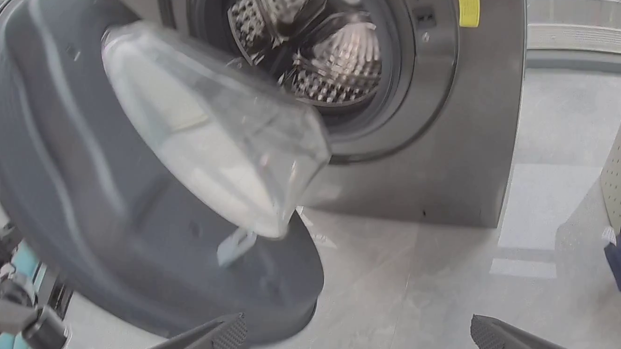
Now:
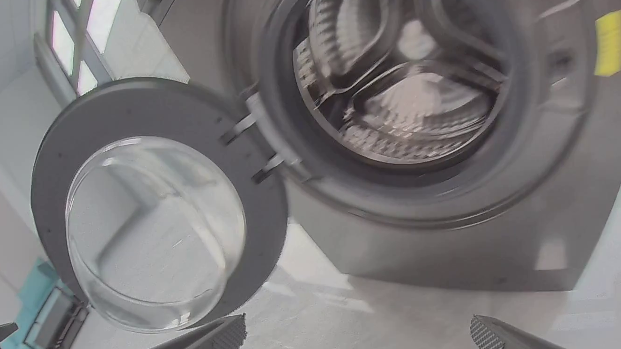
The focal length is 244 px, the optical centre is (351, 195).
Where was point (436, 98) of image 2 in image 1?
[374, 45]
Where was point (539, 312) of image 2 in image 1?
[460, 246]
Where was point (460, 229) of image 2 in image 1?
[375, 164]
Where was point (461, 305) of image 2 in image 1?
[393, 234]
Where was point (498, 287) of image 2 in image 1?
[424, 220]
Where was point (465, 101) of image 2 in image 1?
hidden
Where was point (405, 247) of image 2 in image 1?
[337, 180]
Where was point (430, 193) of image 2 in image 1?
[343, 132]
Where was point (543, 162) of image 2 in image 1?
[428, 106]
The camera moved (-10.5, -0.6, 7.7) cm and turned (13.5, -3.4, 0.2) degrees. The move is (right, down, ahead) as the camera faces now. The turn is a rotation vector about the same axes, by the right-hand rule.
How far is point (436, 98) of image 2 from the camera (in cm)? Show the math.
Match in image 1: (374, 45)
Lens distortion: too large to triangulate
Depth ≈ 51.7 cm
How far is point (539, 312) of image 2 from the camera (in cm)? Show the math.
Match in image 1: (460, 246)
Lens distortion: too large to triangulate
Depth ≈ 39.7 cm
